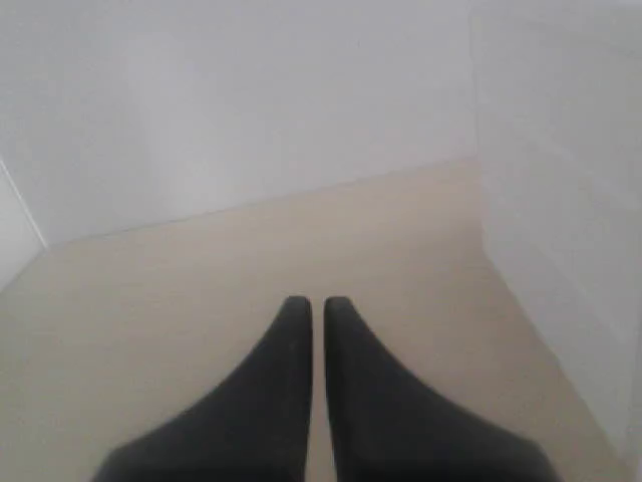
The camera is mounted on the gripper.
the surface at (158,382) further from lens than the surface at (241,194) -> No.
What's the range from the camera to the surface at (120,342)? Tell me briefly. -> 488mm.
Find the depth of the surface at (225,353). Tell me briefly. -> It's about 439mm away.
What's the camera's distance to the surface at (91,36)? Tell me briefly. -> Looks like 611mm.
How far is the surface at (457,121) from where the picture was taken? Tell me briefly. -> That's 675mm.
